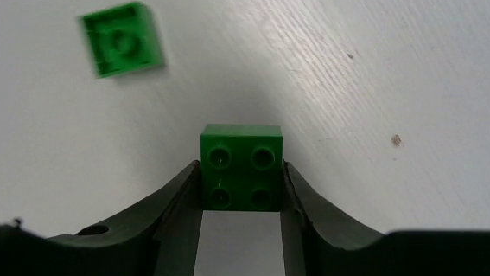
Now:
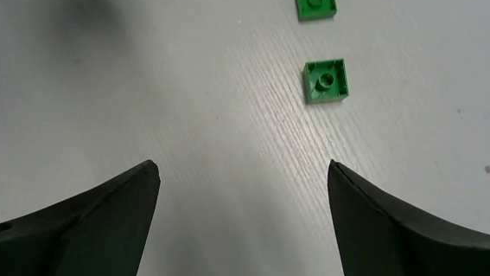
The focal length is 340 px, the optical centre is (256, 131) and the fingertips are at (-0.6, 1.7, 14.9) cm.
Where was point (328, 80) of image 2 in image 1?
[122, 41]
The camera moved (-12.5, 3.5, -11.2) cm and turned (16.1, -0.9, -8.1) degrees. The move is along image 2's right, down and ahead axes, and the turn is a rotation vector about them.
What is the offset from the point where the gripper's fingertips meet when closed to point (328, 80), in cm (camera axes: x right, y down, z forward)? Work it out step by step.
Same point in image 1: (122, 41)
Lens distortion: small
With the camera's turn undone = (122, 41) rotated by (-16.1, 0.9, 8.1) degrees = (140, 122)
Parallax in x = 140 - 328 = -188 px
Pixels from centre = 140 - 256 = -116 px
Depth = (focal length · move right - pixels from centre · move ahead) / parallax = (340 · (-12.5) - (-116) · (-11.2)) / (-188) = (-4250 - 1299.2) / (-188) = -5549.2 / (-188) = 29.5 cm
Right of the camera = (x - centre x) · depth / focal length = (328 - 256) · 29.5 / 340 = 6.2 cm
Down from the camera = (y - centre y) · depth / focal length = (80 - 131) · 29.5 / 340 = -4.4 cm
From the fingertips = (right, down, depth) - fingertips = (6.2, -4.4, 29.5) - (-0.6, 1.7, 14.9) = (6.8, -6.1, 14.6) cm
If I closed now, would that point be between the fingertips? no
